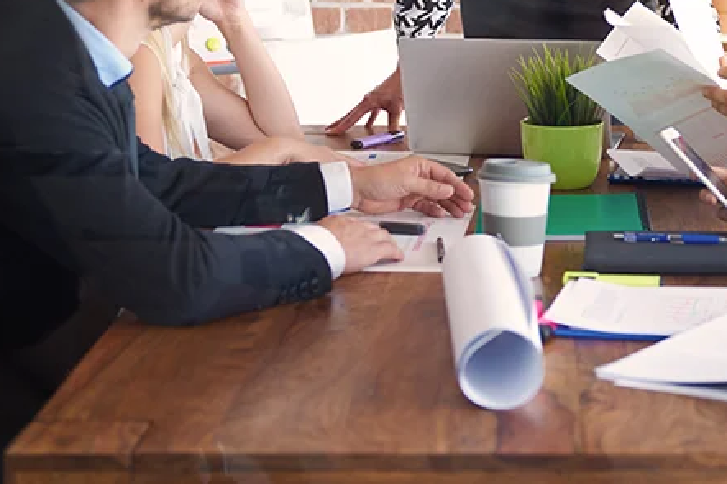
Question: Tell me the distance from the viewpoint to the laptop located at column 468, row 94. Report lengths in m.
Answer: The camera is 2.698 m from the laptop located at column 468, row 94.

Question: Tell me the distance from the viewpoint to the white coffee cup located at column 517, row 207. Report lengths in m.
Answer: The camera is 2.094 m from the white coffee cup located at column 517, row 207.

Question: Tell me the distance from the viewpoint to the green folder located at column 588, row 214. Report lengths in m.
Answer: The camera is 2.343 m from the green folder located at column 588, row 214.

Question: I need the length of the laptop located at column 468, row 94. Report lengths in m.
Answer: Estimated 0.276 m.

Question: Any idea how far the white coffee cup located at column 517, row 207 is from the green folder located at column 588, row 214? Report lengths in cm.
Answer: Just about 26.2 cm.

